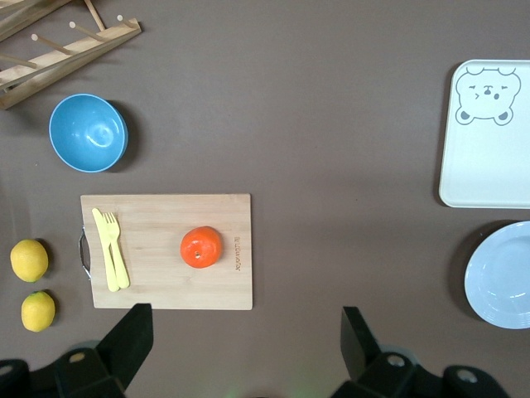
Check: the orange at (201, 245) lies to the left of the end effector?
Yes
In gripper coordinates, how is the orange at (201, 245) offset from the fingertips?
Left: 4.3 inches, down: 1.9 inches, forward: 16.0 inches
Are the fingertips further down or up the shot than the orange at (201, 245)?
Down
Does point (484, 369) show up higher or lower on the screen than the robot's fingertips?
Lower
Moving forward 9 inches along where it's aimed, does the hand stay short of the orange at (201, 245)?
Yes
